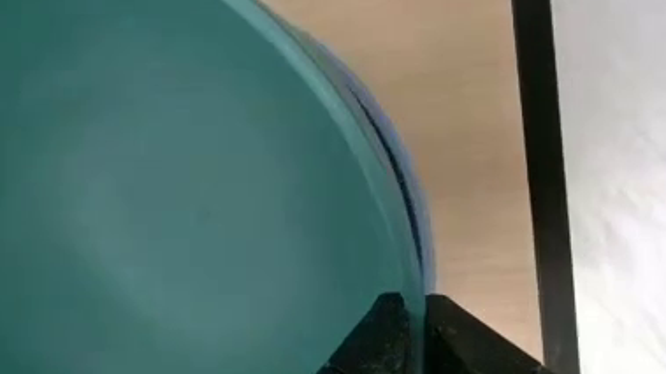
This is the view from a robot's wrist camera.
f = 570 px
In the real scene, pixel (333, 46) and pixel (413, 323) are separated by one hundred forty-two millimetres, point to point.
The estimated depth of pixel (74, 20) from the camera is one hundred thirty-six millimetres.
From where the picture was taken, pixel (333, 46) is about two hundred thirteen millimetres away.
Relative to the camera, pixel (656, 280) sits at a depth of three hundred thirty-one millimetres.
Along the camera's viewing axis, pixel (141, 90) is one hundred forty-nine millimetres out.
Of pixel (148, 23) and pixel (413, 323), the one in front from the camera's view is pixel (413, 323).
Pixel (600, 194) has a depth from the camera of three hundred thirty-five millimetres.
